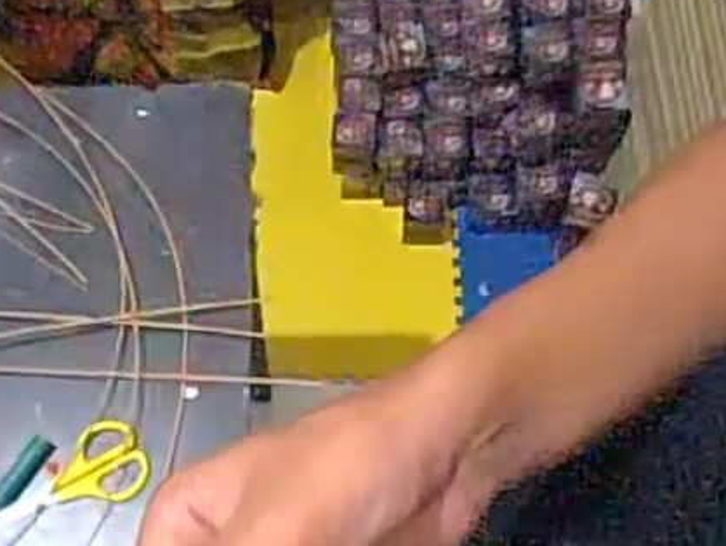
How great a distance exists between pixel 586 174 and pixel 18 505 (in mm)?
1000

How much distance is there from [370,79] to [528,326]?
1.180 metres

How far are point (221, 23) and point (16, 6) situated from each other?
286 mm

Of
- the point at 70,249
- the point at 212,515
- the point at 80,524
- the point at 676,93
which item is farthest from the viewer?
the point at 676,93

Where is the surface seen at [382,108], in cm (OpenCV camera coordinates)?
(2.7, -22.9, 150.9)

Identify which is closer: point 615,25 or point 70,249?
point 70,249

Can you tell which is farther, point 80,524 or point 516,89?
point 516,89

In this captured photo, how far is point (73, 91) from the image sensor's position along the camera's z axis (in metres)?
1.650

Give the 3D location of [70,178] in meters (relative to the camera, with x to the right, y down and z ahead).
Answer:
(-0.214, -0.069, 0.770)

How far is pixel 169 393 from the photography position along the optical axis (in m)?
0.719

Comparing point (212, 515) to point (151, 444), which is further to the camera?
point (151, 444)

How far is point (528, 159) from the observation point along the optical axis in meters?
1.476

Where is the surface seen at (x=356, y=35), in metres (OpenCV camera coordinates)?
(-0.010, -0.337, 1.536)

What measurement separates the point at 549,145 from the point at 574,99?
2.84 inches

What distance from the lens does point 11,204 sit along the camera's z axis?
0.766 metres

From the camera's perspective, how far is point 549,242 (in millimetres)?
1535

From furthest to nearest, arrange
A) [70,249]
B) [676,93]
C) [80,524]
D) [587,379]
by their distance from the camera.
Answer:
1. [676,93]
2. [70,249]
3. [80,524]
4. [587,379]

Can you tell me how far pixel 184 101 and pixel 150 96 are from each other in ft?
0.186

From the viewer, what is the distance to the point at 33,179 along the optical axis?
77.6 centimetres

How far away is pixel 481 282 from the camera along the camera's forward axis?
5.124 ft

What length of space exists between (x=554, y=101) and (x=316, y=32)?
0.367 m

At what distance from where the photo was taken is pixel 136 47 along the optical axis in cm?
152.4

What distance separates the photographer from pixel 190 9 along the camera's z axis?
4.842 ft
